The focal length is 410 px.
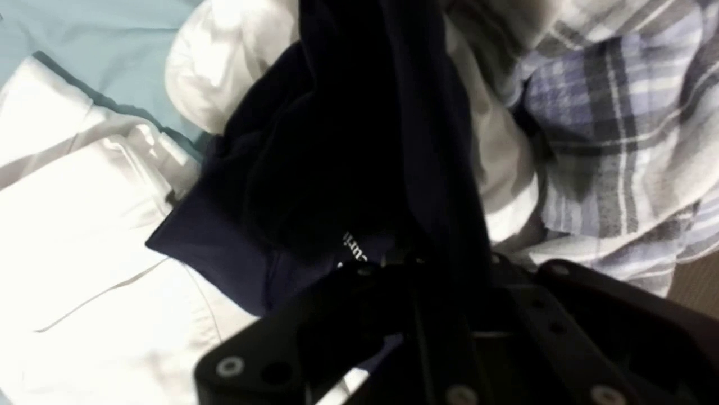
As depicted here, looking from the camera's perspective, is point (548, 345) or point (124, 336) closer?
point (548, 345)

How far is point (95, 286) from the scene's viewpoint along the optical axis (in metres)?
0.292

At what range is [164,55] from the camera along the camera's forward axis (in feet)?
0.872

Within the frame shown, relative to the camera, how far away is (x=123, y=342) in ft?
1.041

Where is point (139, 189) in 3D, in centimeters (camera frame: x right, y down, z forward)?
(-13.6, -0.9, 25.2)

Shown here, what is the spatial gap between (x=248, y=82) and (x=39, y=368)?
273 millimetres

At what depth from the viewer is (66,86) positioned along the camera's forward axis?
0.254 m

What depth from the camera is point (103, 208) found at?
0.253 m

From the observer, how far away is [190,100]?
274mm

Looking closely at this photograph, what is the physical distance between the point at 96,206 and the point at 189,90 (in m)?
0.092

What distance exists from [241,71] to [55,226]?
0.491 ft

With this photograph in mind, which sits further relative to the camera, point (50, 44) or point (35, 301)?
point (35, 301)

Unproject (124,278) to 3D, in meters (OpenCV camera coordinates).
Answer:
(-0.169, 0.053, 0.293)

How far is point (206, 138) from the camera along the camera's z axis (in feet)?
0.959

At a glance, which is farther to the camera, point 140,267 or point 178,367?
point 178,367

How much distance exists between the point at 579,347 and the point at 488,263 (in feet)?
0.101

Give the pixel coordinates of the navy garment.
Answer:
[342,169]

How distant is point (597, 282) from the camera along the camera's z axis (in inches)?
4.52
